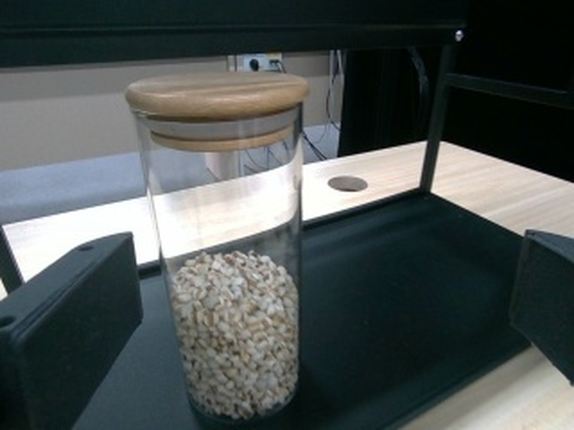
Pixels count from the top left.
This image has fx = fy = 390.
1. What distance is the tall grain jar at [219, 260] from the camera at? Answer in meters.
0.157m
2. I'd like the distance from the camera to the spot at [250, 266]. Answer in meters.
0.160m
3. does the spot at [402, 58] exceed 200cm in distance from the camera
no
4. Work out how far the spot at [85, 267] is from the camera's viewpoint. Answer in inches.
2.9in
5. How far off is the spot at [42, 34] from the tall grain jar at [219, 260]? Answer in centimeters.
17.8cm
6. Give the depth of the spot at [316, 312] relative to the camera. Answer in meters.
0.273m
